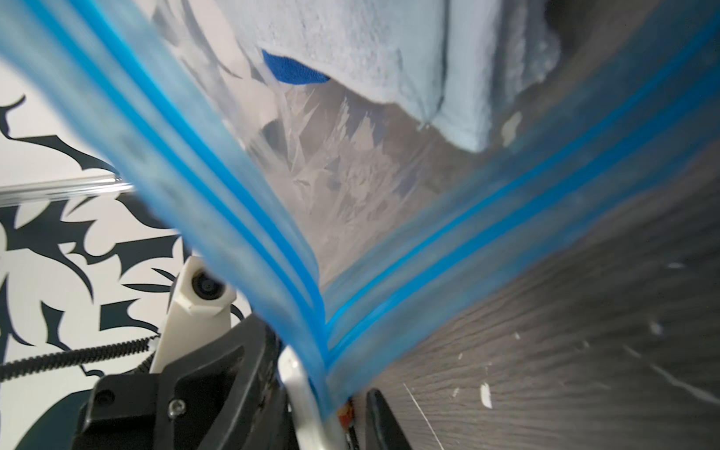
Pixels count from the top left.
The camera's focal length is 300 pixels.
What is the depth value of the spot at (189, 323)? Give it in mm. About 166 millimetres
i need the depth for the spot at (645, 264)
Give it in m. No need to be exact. About 0.07 metres
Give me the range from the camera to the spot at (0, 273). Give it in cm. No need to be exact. About 59 centimetres
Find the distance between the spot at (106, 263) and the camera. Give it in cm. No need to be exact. About 65 centimetres
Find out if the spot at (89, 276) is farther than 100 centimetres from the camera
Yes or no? No
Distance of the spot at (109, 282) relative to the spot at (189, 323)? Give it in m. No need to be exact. About 0.68 metres
